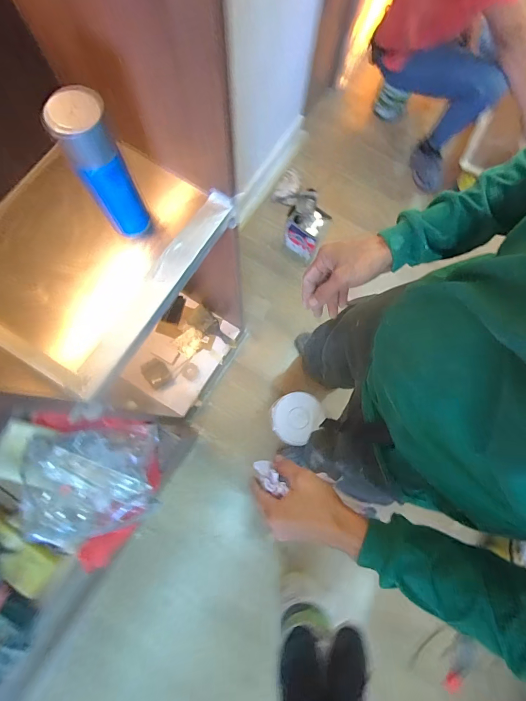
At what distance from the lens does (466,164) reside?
139.7cm

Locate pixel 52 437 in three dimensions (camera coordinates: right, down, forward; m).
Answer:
(-0.527, 0.218, 0.859)

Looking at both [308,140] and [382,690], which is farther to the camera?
[308,140]

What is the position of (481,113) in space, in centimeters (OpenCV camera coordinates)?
(82.9, -90.1, 130.3)

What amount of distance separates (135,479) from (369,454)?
24.48 inches

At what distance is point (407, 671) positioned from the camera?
1243mm

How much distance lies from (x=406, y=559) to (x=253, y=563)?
1.088 metres

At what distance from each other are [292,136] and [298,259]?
59.1 centimetres

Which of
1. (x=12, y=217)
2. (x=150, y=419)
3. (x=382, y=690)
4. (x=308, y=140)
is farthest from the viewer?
(x=308, y=140)

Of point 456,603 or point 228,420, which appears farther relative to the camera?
point 228,420

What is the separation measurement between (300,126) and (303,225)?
69.3 cm

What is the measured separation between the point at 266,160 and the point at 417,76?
682 mm

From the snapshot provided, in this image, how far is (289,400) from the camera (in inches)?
46.25

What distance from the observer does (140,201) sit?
52.8 cm

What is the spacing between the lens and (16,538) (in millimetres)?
800

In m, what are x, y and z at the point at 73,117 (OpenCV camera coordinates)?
(-0.215, -0.264, 0.388)

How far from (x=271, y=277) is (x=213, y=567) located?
1.176 m

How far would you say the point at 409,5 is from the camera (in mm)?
1153

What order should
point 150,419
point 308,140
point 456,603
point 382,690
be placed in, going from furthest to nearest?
point 308,140, point 382,690, point 150,419, point 456,603

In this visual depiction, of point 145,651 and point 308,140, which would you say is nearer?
point 145,651

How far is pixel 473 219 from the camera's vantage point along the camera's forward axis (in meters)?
0.384

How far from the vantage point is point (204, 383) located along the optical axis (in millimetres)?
1325

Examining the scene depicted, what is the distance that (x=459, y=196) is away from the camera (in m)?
0.389
